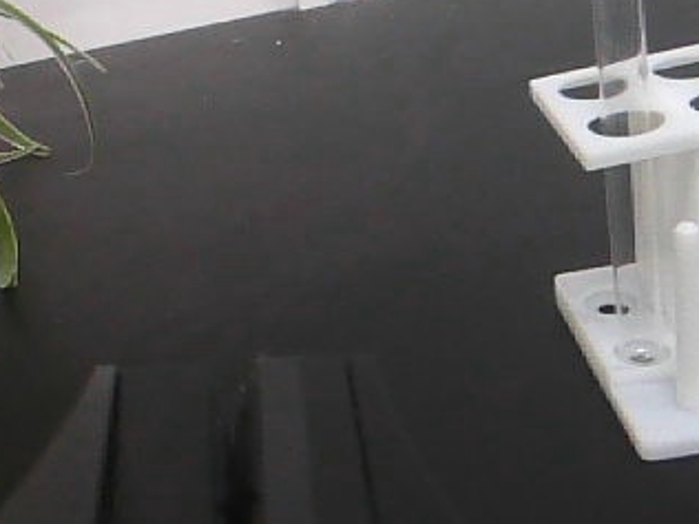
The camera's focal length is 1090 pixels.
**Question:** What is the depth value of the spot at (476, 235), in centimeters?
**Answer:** Around 49.5 cm

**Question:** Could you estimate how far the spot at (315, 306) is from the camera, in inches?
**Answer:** Around 18.3 in

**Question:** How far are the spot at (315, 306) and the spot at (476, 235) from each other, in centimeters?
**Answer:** Around 8.3 cm

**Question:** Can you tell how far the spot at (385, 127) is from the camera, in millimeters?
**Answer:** Around 619 mm

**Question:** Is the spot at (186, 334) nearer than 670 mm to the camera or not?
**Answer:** Yes

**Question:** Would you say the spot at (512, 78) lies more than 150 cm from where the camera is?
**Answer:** No

